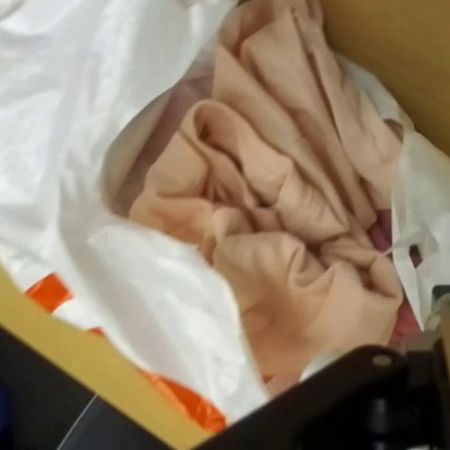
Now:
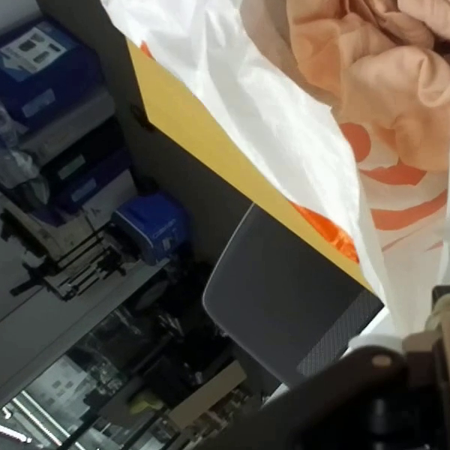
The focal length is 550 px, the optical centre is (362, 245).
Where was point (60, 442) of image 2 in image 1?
out of view
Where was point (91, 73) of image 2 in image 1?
out of view
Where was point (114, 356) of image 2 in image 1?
out of view
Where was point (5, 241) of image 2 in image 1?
out of view
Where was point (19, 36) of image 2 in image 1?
out of view
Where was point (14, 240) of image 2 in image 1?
out of view
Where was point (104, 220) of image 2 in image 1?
out of view
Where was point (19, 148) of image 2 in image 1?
out of view
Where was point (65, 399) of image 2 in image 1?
out of view
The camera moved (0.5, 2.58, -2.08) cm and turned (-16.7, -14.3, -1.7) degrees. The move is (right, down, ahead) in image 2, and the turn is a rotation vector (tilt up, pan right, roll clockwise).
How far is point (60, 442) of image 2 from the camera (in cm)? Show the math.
Match in image 1: out of view, so can't triangulate
Estimated depth ~ 519.9 cm
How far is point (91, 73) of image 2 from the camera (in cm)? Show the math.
Match in image 1: out of view, so can't triangulate
Estimated depth ~ 336.5 cm
